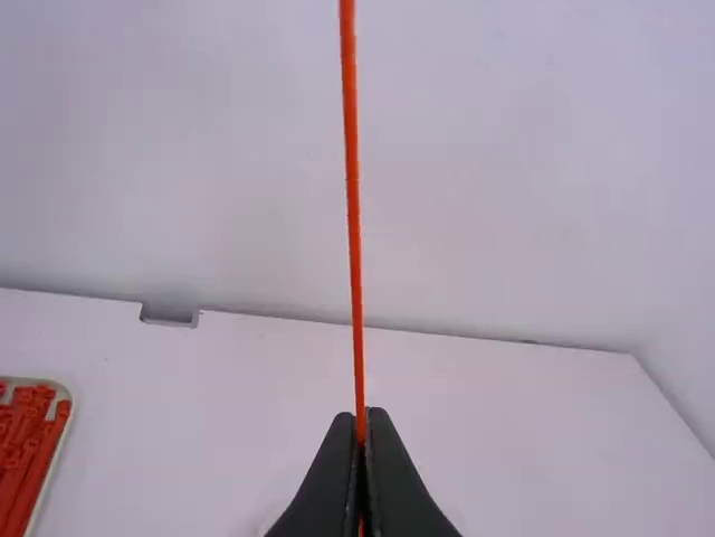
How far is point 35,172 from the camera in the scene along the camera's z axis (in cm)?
42.7

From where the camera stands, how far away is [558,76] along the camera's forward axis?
0.462m

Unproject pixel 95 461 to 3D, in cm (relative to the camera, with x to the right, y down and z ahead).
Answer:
(-23.1, 16.5, 38.1)

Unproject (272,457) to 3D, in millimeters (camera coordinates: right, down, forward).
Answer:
(-87, 184, 439)

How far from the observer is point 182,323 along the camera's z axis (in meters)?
0.525

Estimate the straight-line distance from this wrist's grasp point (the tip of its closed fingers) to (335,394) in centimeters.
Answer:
44.3

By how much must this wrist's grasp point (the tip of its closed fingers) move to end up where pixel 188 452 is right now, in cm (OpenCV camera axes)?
(-16.3, 13.5, 32.0)

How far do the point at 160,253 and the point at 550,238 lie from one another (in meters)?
0.510

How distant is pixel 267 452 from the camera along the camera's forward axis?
1.447 ft

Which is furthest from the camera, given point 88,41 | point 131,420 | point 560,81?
point 560,81

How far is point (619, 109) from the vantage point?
1.633 ft

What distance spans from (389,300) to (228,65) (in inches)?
14.39

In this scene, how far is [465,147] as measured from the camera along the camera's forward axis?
1.632 feet

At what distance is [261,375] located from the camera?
0.509 metres

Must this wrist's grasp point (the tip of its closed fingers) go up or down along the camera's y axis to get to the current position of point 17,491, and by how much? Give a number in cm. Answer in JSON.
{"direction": "down", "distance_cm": 13.4}

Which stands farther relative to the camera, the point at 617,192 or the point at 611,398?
the point at 611,398

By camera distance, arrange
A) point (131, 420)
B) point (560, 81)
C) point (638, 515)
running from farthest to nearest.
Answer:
1. point (638, 515)
2. point (560, 81)
3. point (131, 420)

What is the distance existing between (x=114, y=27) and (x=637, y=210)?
65.0 cm

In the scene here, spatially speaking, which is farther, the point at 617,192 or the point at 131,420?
the point at 617,192

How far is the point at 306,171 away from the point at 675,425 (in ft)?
2.317

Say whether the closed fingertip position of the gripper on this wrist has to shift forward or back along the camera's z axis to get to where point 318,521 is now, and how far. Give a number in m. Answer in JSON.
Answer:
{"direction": "back", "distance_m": 0.040}

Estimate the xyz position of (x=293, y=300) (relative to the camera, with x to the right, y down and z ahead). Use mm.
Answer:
(-89, 36, 597)

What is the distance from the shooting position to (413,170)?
0.505m

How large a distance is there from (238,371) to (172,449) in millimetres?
111

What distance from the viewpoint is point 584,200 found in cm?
57.6

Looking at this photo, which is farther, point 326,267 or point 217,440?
point 326,267

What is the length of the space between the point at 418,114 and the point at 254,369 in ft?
1.111
